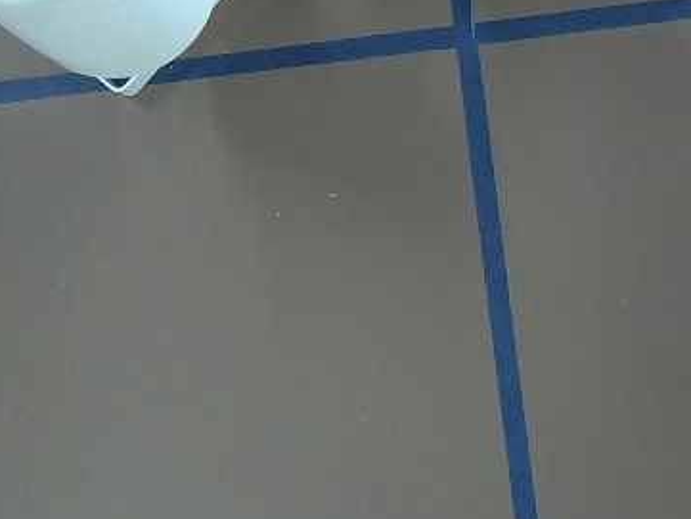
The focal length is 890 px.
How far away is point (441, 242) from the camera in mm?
393

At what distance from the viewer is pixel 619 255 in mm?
385

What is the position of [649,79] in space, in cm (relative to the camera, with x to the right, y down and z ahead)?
(13.4, -7.9, 38.0)

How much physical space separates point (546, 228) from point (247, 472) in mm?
171

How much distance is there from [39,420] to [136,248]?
89mm

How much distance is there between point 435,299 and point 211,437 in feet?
0.384

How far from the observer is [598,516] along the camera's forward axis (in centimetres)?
39.1

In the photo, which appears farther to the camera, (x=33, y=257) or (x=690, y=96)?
(x=33, y=257)

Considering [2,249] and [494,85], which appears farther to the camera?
[2,249]

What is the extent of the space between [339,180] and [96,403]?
0.482ft

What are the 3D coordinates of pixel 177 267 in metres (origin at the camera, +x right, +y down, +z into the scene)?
(-0.075, 0.003, 0.405)

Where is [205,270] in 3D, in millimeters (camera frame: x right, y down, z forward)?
(-62, 5, 404)

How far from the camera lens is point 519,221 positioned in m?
0.389

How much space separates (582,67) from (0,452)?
31.1 cm

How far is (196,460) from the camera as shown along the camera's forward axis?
408 millimetres

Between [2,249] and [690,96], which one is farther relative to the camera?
[2,249]

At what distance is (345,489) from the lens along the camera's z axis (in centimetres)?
40.2

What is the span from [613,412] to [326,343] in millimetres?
130

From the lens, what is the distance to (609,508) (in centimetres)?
39.0

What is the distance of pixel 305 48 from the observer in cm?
39.5

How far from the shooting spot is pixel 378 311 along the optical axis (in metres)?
0.397
